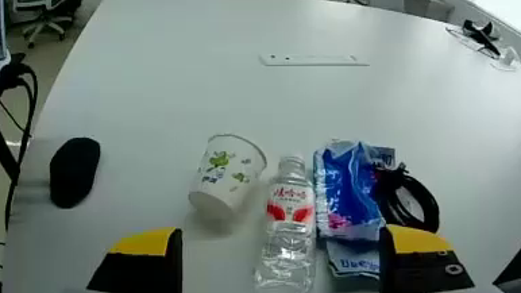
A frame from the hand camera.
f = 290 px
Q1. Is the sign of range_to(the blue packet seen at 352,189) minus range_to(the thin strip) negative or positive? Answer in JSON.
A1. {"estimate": "negative"}

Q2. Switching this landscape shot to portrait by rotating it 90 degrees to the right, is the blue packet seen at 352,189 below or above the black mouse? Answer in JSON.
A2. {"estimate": "below"}

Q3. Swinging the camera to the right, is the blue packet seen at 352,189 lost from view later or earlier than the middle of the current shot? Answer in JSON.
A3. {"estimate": "later"}

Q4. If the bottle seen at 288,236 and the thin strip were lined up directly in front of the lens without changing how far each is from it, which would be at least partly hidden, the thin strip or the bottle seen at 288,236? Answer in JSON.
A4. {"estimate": "the thin strip"}

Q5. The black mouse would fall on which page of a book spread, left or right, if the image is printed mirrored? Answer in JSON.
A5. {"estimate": "right"}

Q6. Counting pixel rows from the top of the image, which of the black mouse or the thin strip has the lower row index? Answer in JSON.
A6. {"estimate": "the thin strip"}

